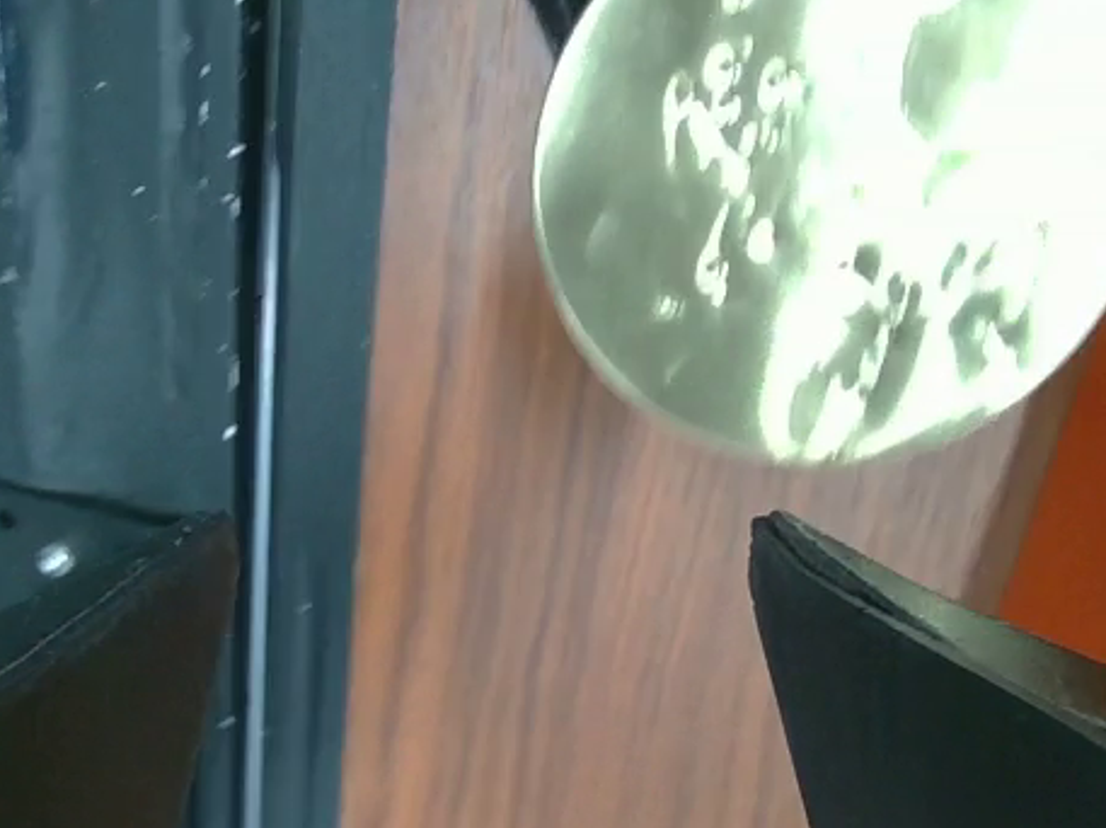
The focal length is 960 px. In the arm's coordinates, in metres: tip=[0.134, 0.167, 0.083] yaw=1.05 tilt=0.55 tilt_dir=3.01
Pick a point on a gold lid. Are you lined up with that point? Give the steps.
Gold lid: at (850, 141)
Spot straight below the gripper: (569, 374)
Offset right in the picture ≈ 0.048 m
Offset up in the picture ≈ 0.060 m
Picture right, in the arm's axes = (cos(yaw), sin(yaw)) = (cos(1.05), sin(1.05)) = (0.498, 0.867)
Picture up, in the arm's axes = (-sin(yaw), cos(yaw)) = (-0.867, 0.498)
Move = offset right * picture right + offset up * picture up = 0.048 * (0.498, 0.867) + 0.060 * (-0.867, 0.498) = (-0.028, 0.071) m
New position = tip + move = (0.134, 0.167) + (-0.028, 0.071) = (0.106, 0.238) m
Distance to move = sqrt((-0.028)^2 + 0.071^2) = 0.076 m
Lined up (within 0.02 m)? 0.076 >= 0.02, so no
